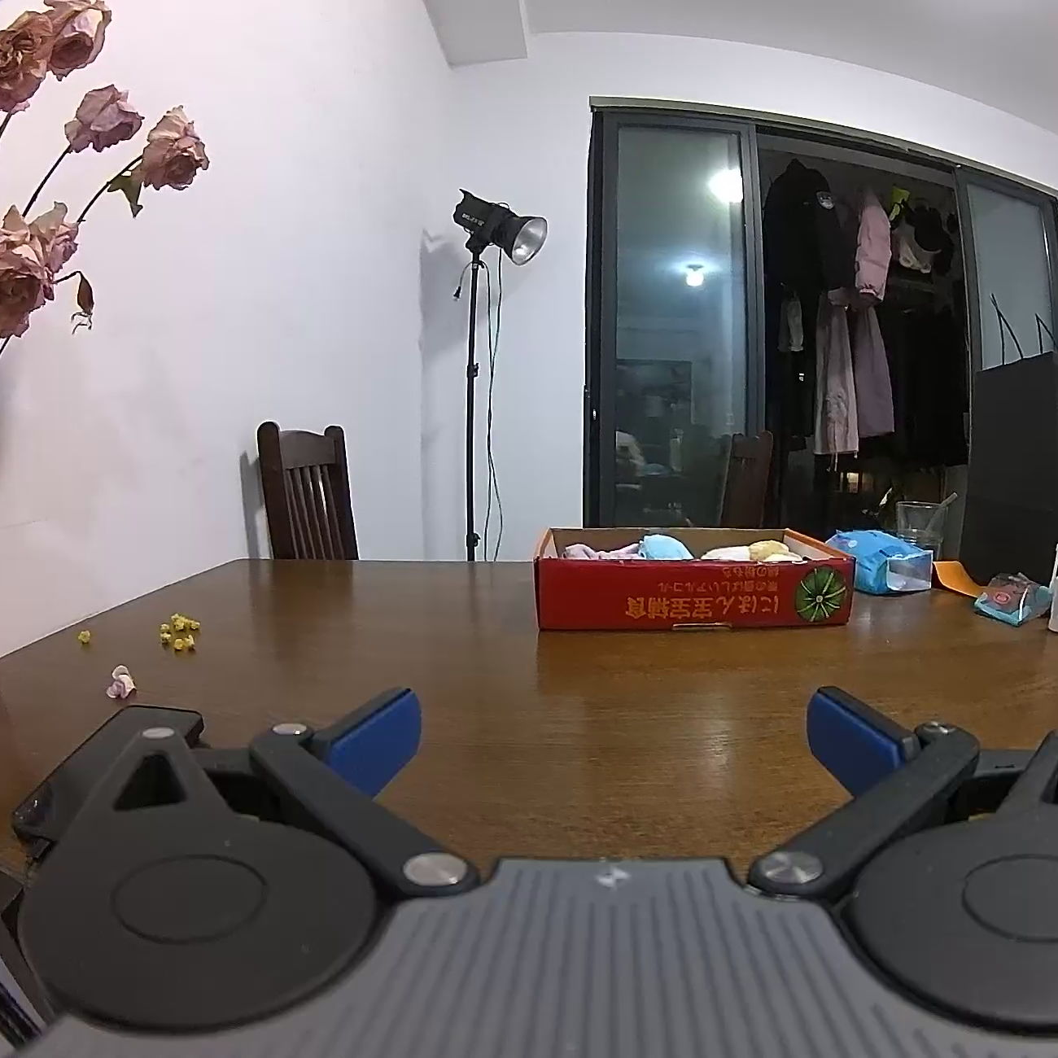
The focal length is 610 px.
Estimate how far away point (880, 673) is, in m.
0.467
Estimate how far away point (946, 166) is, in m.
2.099
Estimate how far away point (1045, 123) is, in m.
1.922
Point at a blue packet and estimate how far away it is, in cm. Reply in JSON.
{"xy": [887, 563], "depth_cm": 72.1}
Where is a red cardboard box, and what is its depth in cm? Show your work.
Position in the image: (616, 592)
Opposite edges: (535, 579), (853, 579)
Apparent span = 853 − 535 = 318 px
Physical span ≈ 32.0 cm
Distance = focal length × physical span ÷ apparent span = 610 × 32.0 ÷ 318 = 61.4 cm
